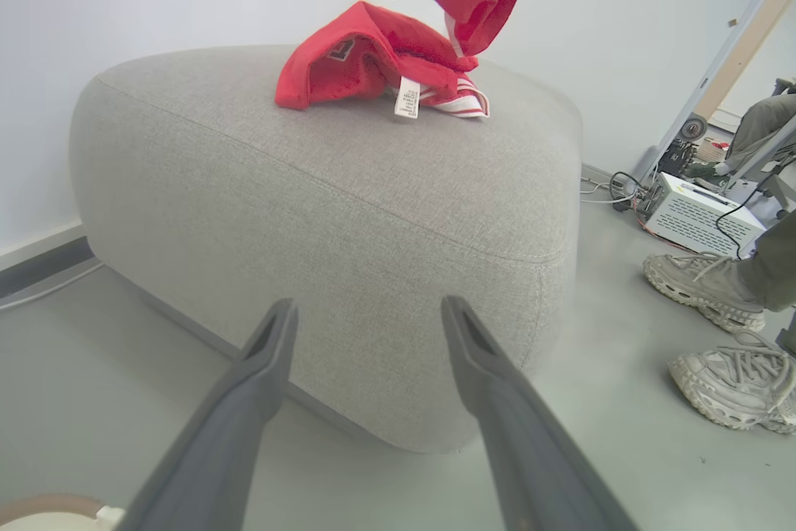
width across the shoe located at (698, 281):
13.9 centimetres
depth of the white perforated box located at (685, 207):
114.2 centimetres
the shoe located at (698, 281) camera depth:
89.6 centimetres
